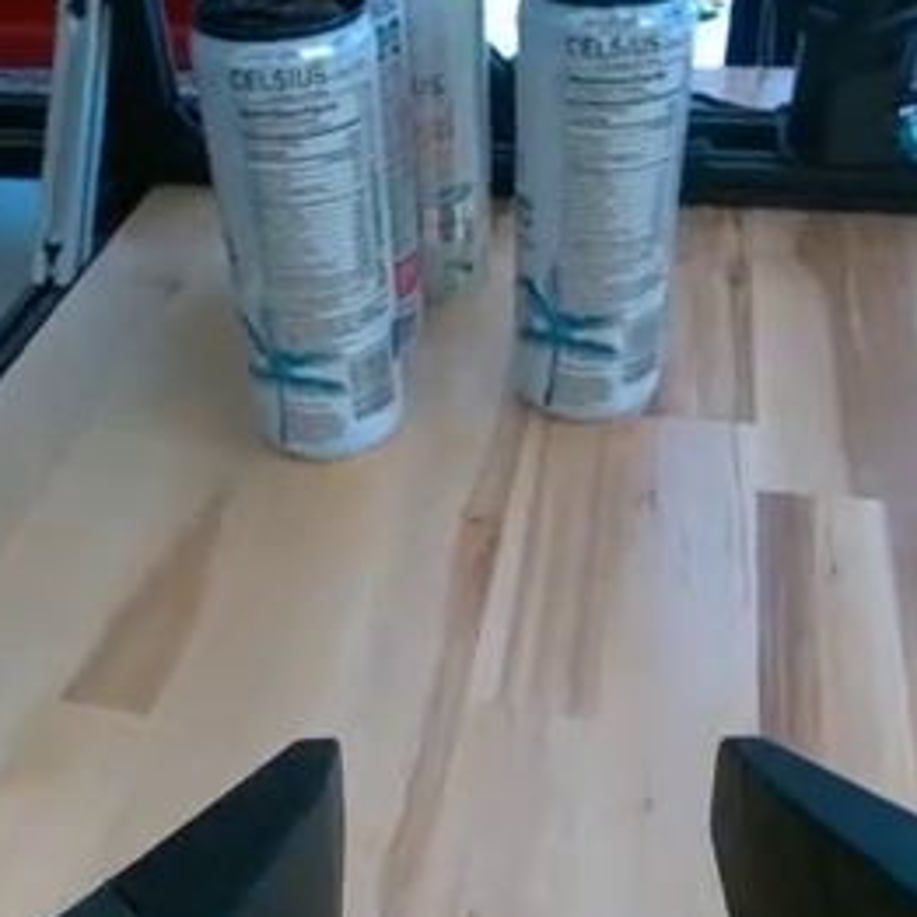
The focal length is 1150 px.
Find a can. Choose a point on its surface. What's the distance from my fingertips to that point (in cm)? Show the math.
Where the fingertips would meet: at (550, 789), depth ≈ 10.9 cm
Can: at (607, 12), depth ≈ 33.2 cm
Ahead = object depth − fingertip depth = 33.2 − 10.9 = 22.3 cm
Right of the fingertips ≈ 3.8 cm
Down from the fingertips ≈ -18.9 cm
Total distance = √(ahead² + right² + down²) = √(22.3² + 3.8² + (-18.9)²) = 29.5 cm
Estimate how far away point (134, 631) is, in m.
0.375
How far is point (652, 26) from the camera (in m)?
0.337
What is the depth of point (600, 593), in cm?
38.0
